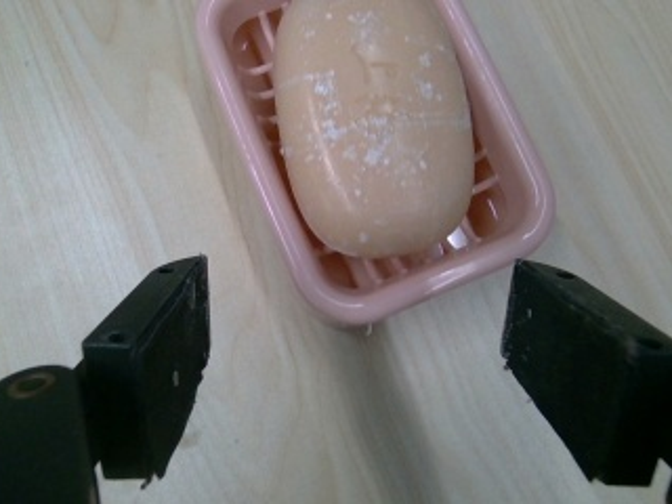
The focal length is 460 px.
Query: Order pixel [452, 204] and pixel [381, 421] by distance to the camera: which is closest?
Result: Comparing pixel [452, 204] and pixel [381, 421], the smaller distance from the camera belongs to pixel [452, 204].
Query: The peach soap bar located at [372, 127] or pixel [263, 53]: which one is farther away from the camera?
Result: Depth comparison of the peach soap bar located at [372, 127] and pixel [263, 53]: the farther is pixel [263, 53].
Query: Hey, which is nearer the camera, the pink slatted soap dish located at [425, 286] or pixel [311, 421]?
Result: Between pixel [311, 421] and the pink slatted soap dish located at [425, 286], the nearer to the camera turns out to be the pink slatted soap dish located at [425, 286].
